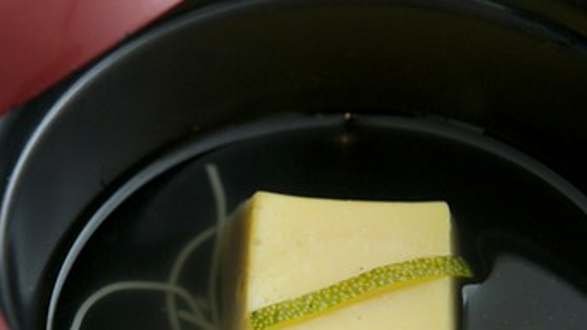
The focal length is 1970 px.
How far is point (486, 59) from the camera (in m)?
0.319
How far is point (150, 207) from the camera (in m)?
0.327
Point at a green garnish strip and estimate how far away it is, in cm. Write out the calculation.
Location: (357, 289)
Endpoints: (250, 322), (462, 258)
Size in the image = sqrt((462 - 250)**2 + (322 - 258)**2) = 221 px
Physical size ~ 3.4 cm
Depth = focal length * physical size / size in the image = 1970 * 3.4 / 221 = 30.3 cm
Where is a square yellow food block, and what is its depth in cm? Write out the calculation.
Location: (324, 260)
Endpoints: (226, 279), (455, 293)
Size in the image = sqrt((455 - 226)**2 + (293 - 279)**2) = 229 px
Physical size ~ 3.6 cm
Depth = focal length * physical size / size in the image = 1970 * 3.6 / 229 = 31.0 cm
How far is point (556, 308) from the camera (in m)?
0.311
